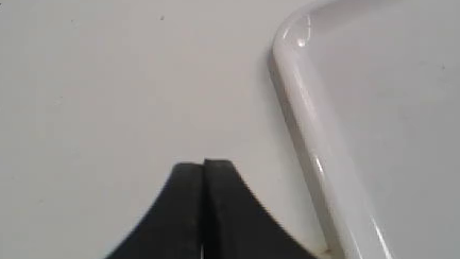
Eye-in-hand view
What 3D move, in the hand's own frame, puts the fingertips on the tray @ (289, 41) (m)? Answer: right by 0.062, down by 0.028 and forward by 0.243
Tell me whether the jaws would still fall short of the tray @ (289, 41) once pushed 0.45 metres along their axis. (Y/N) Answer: N
